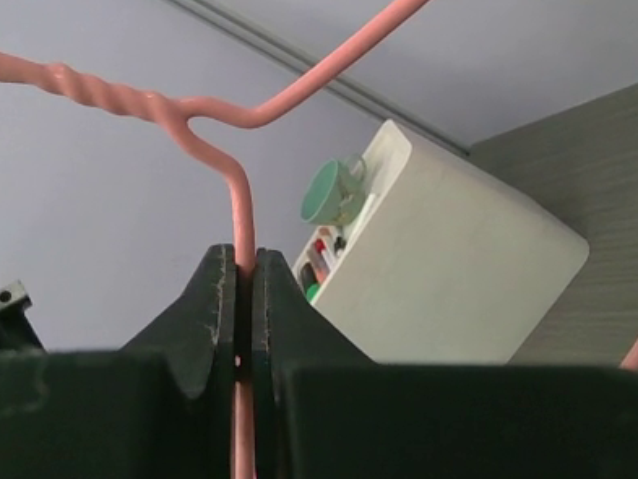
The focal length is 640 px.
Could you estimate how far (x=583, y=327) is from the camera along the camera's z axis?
789 millimetres

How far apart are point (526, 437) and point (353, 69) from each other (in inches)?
41.34

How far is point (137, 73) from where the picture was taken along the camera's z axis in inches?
36.68

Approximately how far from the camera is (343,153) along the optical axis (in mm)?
1079

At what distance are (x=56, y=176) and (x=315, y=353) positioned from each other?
34.13 inches

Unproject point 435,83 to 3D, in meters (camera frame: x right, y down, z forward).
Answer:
(0.185, -0.249, 1.015)

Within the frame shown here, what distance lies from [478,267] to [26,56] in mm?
683

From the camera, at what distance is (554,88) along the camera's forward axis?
36.97 inches

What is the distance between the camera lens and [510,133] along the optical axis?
1.078 metres

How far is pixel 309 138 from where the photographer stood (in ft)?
3.456

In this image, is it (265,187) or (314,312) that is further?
(265,187)

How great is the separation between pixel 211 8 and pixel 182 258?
0.399 m

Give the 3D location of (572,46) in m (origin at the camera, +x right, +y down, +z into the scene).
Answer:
(0.333, -0.256, 0.849)

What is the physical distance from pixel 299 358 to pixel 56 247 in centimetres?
84.9

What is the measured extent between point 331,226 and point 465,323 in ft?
0.723

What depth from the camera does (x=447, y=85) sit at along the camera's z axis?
1.011 m

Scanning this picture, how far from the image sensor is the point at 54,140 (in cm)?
86.7

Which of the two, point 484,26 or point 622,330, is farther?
point 484,26

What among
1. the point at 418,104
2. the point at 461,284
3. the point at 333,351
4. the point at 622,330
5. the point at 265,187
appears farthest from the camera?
the point at 418,104

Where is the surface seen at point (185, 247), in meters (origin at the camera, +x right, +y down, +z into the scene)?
(-0.198, 0.011, 0.936)

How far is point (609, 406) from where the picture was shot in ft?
0.114

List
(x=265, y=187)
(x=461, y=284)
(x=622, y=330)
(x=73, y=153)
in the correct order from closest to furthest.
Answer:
1. (x=622, y=330)
2. (x=461, y=284)
3. (x=73, y=153)
4. (x=265, y=187)

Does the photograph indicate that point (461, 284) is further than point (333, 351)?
Yes
